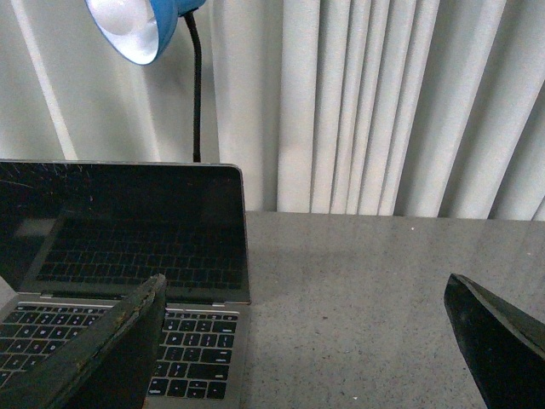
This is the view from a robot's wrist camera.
> Measure the gap from the fingertips to the thin black stem seen at (197, 94).
A) 21.0 cm
B) 10.6 cm
C) 41.8 cm
C)
> distance gripper fingertips→the blue shade seen at (143, 26)?
A) 35.1 cm
B) 64.1 cm
C) 10.6 cm
D) 19.3 cm
A)
